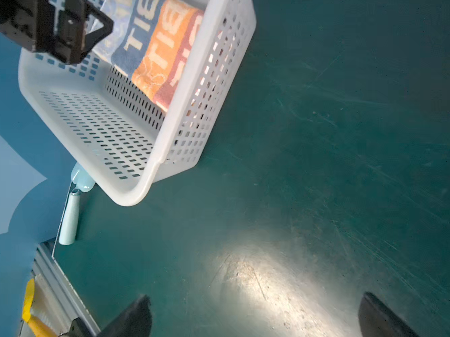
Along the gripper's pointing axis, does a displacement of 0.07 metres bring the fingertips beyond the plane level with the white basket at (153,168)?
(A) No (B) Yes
A
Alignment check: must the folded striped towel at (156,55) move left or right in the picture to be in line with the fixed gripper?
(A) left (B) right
B
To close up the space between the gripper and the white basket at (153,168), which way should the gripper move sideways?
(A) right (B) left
B
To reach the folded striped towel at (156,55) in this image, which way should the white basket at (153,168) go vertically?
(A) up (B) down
A
